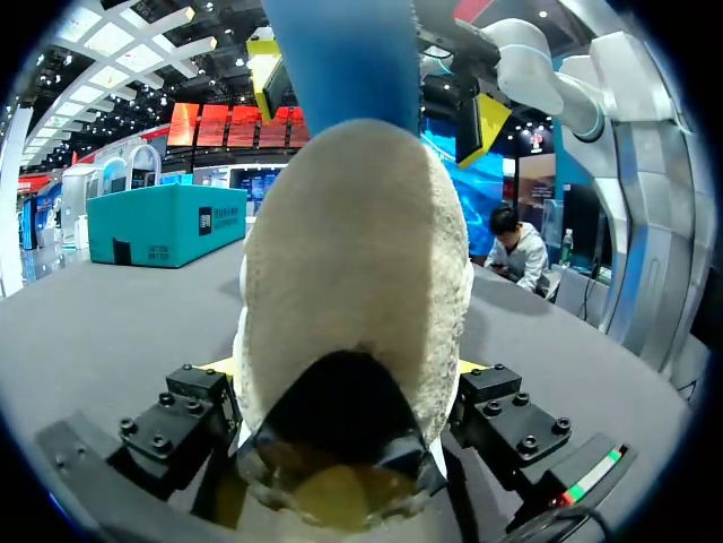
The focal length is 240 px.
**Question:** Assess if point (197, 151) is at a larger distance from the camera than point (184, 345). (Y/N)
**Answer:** Y

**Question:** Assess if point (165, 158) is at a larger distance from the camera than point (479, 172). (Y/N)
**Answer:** Y

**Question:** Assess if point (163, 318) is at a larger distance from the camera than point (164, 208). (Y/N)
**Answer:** N

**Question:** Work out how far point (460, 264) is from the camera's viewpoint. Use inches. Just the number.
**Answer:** 2.4

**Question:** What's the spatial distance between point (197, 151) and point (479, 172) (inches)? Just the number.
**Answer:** 203.7

